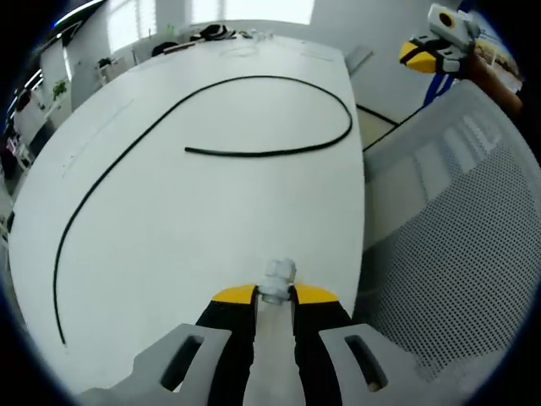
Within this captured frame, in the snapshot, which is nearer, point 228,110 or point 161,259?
point 161,259

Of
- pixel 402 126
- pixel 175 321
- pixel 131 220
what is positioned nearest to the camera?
pixel 175 321

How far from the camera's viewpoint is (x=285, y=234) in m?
0.176

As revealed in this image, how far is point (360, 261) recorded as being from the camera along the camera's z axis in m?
0.168

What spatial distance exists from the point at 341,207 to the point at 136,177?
0.272m

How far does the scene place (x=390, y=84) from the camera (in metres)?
1.492

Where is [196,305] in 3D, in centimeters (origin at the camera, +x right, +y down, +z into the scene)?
(-6.8, 9.1, 13.0)

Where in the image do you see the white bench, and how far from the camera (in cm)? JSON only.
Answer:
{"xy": [211, 229], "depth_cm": 17.0}

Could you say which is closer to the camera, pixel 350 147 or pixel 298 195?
pixel 298 195

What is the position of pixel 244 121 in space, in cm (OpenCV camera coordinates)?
(-4.6, -13.5, 26.8)

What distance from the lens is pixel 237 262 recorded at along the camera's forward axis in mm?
157

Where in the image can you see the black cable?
(254,154)

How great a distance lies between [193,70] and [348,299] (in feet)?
2.221

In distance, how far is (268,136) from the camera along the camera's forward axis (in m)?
0.252

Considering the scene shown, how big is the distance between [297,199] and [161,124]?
10.73 inches

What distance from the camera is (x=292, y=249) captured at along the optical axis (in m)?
0.169

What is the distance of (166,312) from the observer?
12.1 centimetres

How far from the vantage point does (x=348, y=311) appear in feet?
0.461

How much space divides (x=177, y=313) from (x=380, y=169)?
0.305 metres
